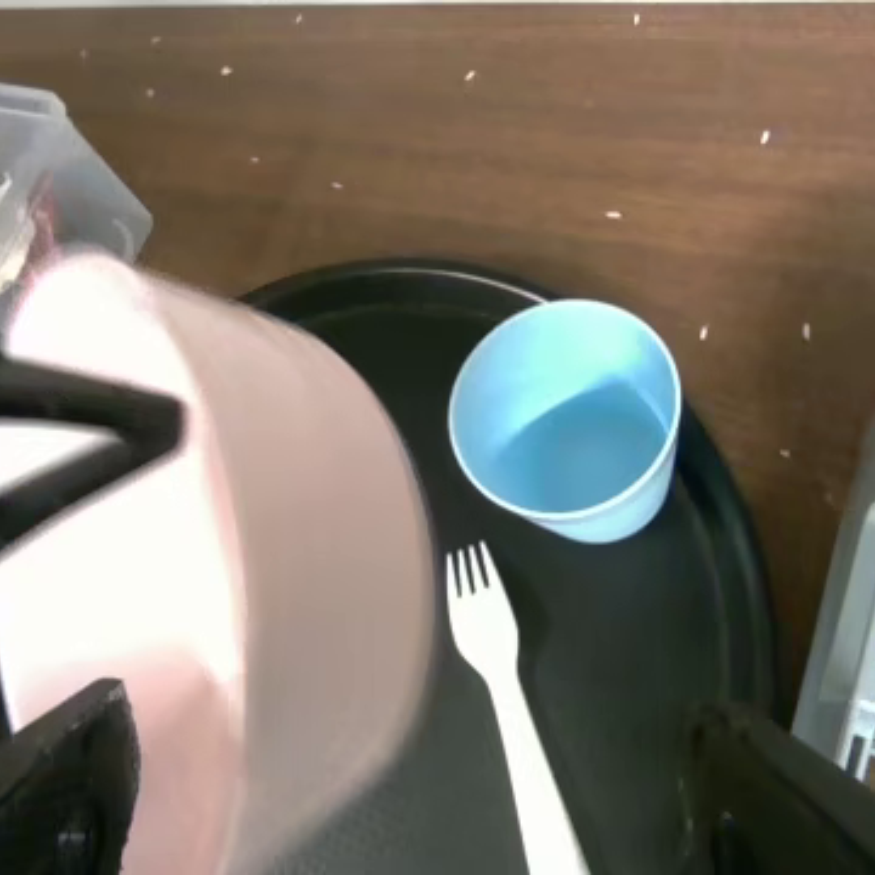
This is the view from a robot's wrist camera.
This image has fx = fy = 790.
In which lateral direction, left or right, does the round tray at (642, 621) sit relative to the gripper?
Going by the photo, right.
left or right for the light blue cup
Right, that's it.
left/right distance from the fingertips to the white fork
Roughly 1.3 inches to the right for the white fork.
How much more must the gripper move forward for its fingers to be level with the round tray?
Looks like 7.1 inches.
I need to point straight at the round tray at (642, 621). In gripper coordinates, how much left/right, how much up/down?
Aligning the claw with the round tray at (642, 621) in the tool frame takes 3.7 inches to the right and 4.8 inches down.
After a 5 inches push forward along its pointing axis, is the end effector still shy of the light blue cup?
yes
